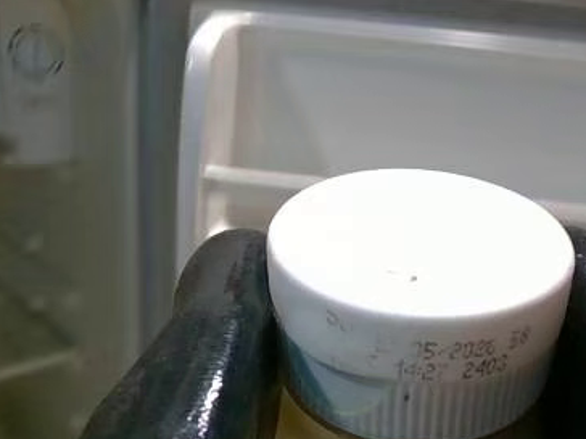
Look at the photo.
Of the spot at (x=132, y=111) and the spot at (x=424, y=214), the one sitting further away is the spot at (x=132, y=111).
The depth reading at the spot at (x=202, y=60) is 0.360 m.
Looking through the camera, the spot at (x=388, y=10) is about 0.397 m away.
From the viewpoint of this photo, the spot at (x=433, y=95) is 0.397 m away.
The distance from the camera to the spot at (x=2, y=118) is 0.489 m.
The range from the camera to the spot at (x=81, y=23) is 0.486 m.
